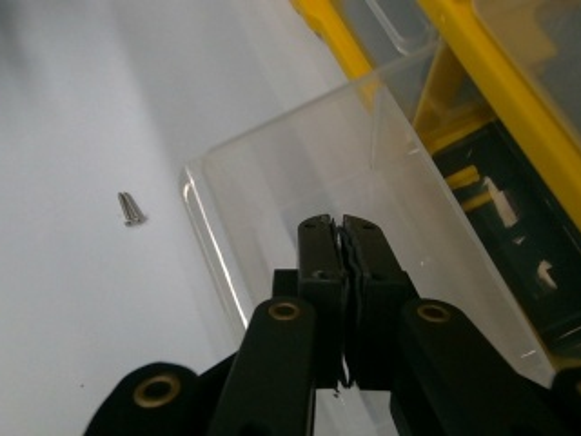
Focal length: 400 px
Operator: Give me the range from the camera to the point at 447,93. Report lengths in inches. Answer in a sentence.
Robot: The point at 447,93 appears at a camera distance of 6.7 inches.
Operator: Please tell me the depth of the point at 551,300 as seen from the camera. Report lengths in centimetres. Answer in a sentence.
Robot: The point at 551,300 appears at a camera distance of 19.2 centimetres.
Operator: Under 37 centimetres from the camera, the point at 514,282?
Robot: Yes.
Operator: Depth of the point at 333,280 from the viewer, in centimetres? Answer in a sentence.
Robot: The estimated depth of the point at 333,280 from the camera is 7.6 centimetres.
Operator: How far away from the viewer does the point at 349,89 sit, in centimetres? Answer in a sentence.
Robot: In camera coordinates, the point at 349,89 has a depth of 13.5 centimetres.
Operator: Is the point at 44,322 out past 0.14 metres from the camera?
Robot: Yes.
